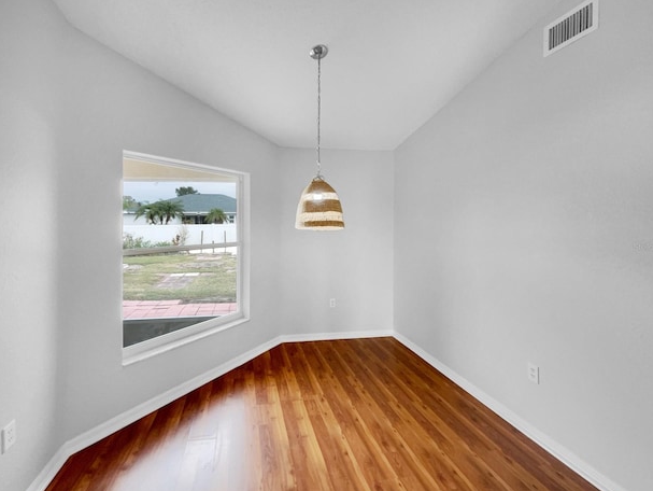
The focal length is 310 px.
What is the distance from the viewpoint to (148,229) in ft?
8.70

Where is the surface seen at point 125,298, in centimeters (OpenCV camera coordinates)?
(-158, 42, 245)

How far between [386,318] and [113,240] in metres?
3.38

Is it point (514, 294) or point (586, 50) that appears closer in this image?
point (586, 50)

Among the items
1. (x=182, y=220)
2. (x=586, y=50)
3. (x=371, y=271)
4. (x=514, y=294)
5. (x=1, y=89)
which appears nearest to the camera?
(x=1, y=89)

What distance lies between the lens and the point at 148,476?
5.98ft

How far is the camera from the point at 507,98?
7.96 ft

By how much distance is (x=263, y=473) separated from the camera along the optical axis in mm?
1854

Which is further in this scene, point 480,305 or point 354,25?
point 480,305

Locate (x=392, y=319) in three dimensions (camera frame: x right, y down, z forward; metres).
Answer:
(0.94, 1.05, 4.40)

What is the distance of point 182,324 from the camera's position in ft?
9.72

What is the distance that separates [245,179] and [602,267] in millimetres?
3208

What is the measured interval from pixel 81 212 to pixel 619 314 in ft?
10.8

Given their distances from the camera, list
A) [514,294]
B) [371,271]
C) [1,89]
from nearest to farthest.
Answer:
[1,89]
[514,294]
[371,271]

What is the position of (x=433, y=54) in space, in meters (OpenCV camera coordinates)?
(0.85, -1.52, 2.46)

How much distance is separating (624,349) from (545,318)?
1.56 ft

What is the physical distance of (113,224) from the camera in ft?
7.35

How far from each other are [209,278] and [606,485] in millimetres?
3364

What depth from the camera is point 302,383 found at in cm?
298

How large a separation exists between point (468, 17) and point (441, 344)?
2.86 meters

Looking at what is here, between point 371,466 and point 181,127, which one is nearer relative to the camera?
point 371,466

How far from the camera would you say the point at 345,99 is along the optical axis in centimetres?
307

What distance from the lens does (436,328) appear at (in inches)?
133
